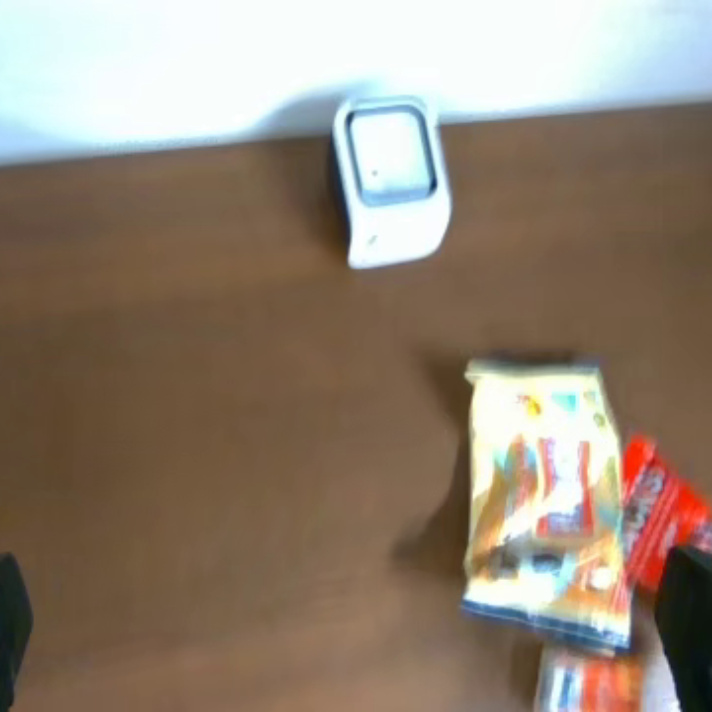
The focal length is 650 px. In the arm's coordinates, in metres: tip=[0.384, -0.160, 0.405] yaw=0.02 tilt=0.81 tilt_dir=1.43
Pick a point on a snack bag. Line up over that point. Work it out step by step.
Snack bag: pixel (546, 584)
Going straight down, the gripper lands at: (253, 584)
Gap right in the image ≈ 0.207 m
Gap up in the image ≈ 0.003 m
Image right, in the arm's axes = (cos(yaw), sin(yaw)) = (cos(0.02), sin(0.02)) = (1.000, 0.020)
Image up, in the arm's axes = (-sin(yaw), cos(yaw)) = (-0.020, 1.000)
Move = gap right * image right + gap up * image up = 0.207 * (1.000, 0.020) + 0.003 * (-0.020, 1.000) = (0.207, 0.007) m
New position = tip + move = (0.384, -0.160) + (0.207, 0.007) = (0.591, -0.153) m
Distance to move = sqrt(0.207^2 + 0.007^2) = 0.207 m
Lined up before the move (within 0.02 m)? 0.207 >= 0.02, so no
